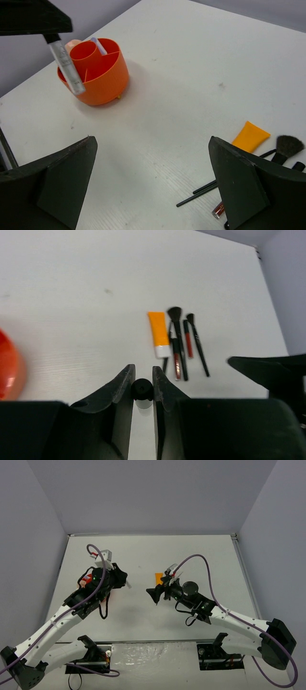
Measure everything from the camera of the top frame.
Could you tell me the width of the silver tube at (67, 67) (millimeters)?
15 millimeters
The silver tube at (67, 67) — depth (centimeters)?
19.4 centimeters
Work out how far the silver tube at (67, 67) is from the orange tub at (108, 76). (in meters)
0.195 meters
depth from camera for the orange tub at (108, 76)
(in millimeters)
387 millimeters
